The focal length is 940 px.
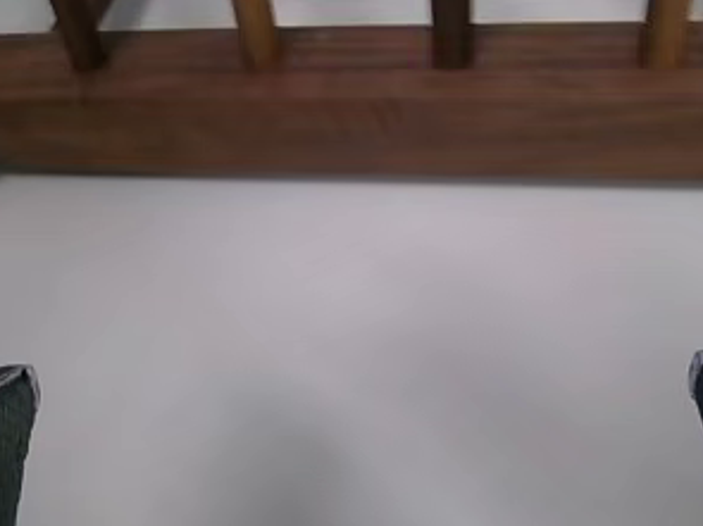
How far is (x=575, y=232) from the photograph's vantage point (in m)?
0.19

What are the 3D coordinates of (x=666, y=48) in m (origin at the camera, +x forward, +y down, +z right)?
(0.176, -0.038, 0.056)

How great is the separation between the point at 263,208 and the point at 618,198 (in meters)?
0.07

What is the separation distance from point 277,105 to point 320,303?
0.134ft

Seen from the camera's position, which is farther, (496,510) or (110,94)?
(110,94)

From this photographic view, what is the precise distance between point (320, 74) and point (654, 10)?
0.204 ft

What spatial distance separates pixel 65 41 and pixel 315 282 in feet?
0.24

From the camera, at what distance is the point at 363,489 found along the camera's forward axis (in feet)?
0.52

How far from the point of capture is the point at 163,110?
0.20 meters

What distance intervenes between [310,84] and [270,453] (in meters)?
0.07

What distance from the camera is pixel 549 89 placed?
18.1cm

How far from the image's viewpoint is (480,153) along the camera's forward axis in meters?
0.19

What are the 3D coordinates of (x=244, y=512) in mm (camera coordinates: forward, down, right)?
(159, 43, -19)

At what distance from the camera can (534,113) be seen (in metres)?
0.18

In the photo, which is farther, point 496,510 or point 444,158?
point 444,158

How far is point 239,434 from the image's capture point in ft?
0.55

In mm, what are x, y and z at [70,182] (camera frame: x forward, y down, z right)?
(220, -19, -67)

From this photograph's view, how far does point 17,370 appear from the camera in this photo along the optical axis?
96 millimetres

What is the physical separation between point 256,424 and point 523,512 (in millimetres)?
50

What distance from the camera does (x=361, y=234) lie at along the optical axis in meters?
0.20
